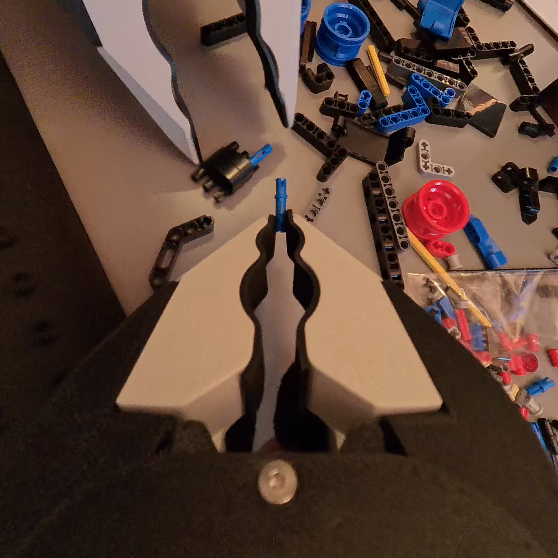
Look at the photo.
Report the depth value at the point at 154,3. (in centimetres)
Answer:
approximately 19.2 centimetres
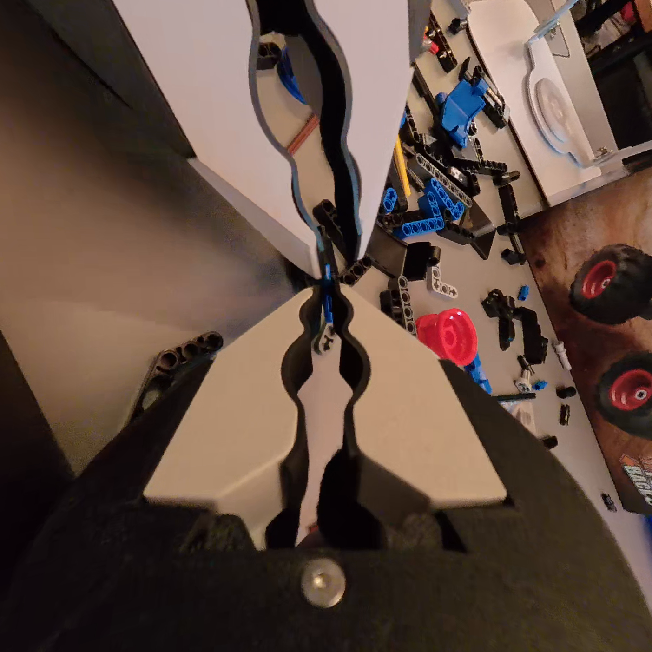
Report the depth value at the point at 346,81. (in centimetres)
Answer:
approximately 9.6 centimetres
